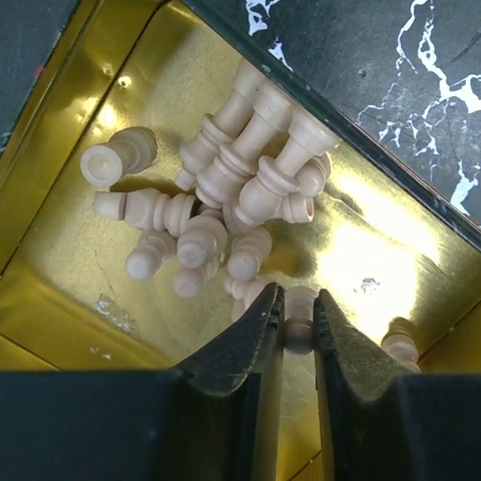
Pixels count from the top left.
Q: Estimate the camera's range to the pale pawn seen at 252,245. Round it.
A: about 6 in
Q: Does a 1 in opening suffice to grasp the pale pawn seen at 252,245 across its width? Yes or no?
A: yes
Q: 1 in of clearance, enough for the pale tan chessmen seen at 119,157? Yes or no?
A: yes
